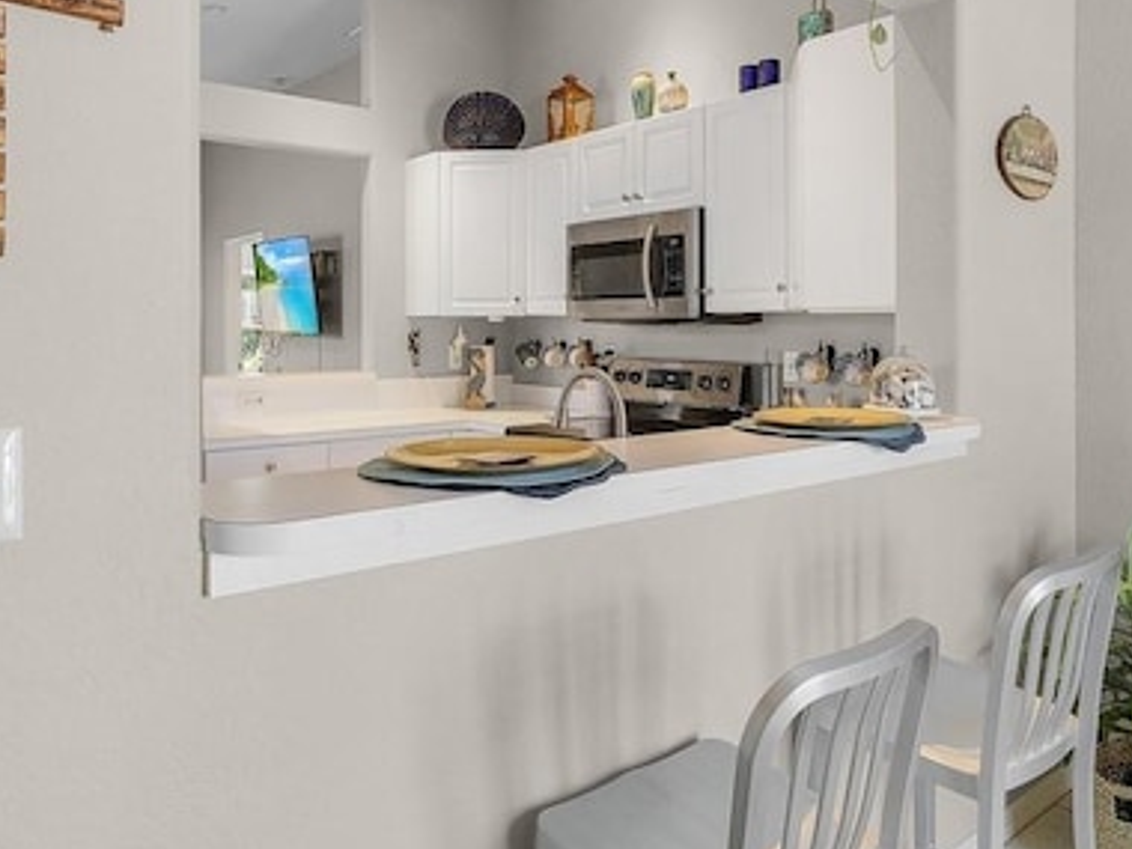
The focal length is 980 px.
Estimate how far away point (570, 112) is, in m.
4.379
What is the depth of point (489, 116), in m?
4.582
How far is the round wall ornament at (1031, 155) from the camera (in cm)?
247.9
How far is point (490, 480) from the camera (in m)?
1.332
